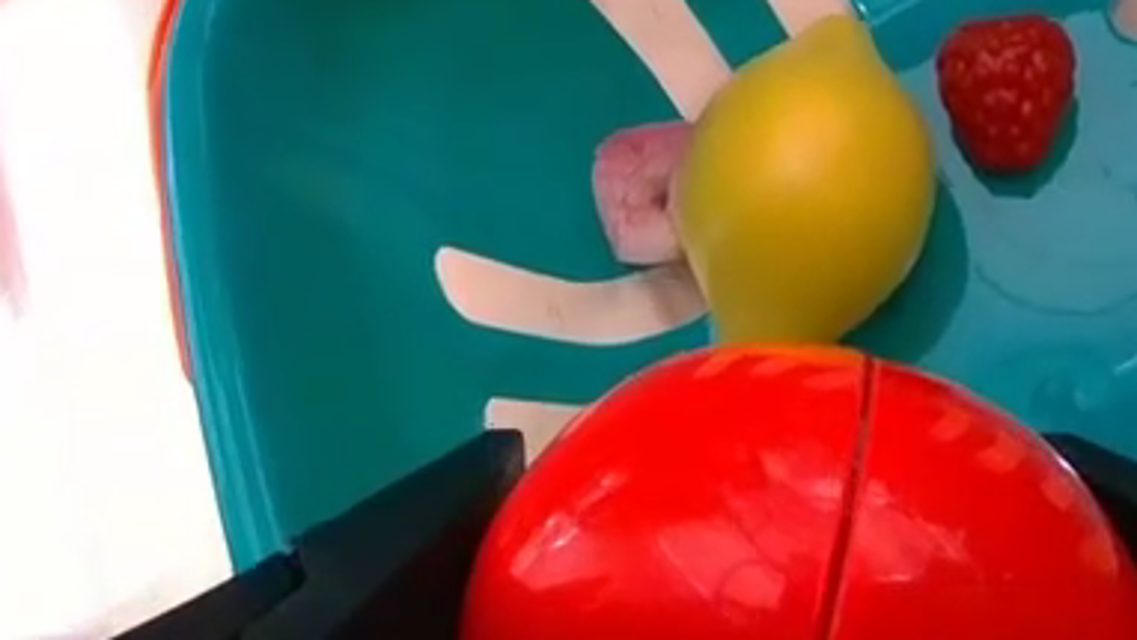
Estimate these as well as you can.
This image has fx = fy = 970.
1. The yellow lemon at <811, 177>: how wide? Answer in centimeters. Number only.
4.3
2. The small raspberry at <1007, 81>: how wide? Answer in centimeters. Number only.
2.1
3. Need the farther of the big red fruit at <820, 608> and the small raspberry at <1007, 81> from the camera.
small raspberry
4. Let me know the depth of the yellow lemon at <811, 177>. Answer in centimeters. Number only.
14.0
